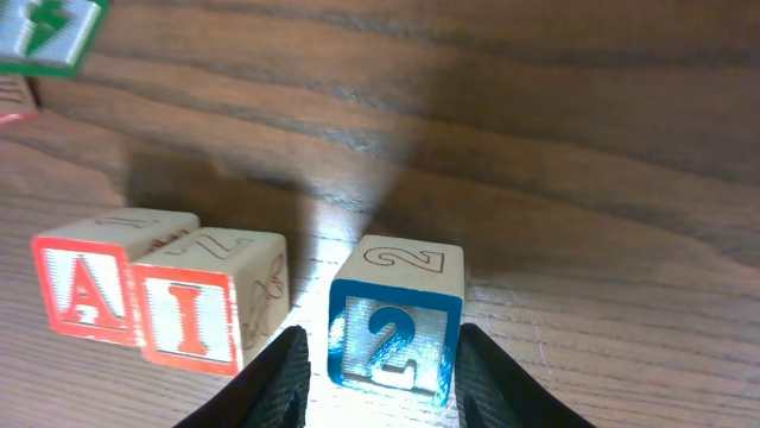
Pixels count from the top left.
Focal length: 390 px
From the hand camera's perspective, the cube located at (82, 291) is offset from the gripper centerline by 0.009m up.
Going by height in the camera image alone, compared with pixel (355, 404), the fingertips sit higher.
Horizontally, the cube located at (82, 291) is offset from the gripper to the left.
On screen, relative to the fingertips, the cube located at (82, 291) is higher.
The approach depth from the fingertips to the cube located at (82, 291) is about 0.012m.
